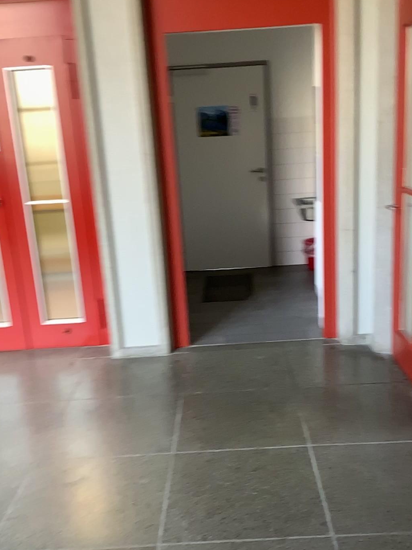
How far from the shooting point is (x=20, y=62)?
4.22 metres

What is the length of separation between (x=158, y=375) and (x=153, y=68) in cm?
197

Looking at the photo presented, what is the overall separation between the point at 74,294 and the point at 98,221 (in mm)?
614

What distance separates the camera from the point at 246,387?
12.6 feet

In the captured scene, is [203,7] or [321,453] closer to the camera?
[321,453]

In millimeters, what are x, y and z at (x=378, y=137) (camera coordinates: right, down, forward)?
(1021, -812, 3795)

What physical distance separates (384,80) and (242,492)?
2.34m

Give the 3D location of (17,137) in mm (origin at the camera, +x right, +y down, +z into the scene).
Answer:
(-1266, -922, 4366)

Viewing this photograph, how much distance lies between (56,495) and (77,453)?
37cm

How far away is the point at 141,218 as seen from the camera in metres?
4.22

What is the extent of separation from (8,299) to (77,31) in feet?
6.20

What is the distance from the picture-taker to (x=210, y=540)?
2445 mm

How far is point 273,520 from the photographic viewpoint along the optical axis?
255 cm

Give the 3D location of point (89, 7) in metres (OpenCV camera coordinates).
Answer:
(-0.70, -1.60, 3.90)

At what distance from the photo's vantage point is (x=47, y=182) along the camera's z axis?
175 inches

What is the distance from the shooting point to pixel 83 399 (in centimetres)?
382

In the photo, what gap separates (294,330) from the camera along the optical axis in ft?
15.9

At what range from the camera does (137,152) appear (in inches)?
162

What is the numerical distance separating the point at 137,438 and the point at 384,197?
1974 millimetres
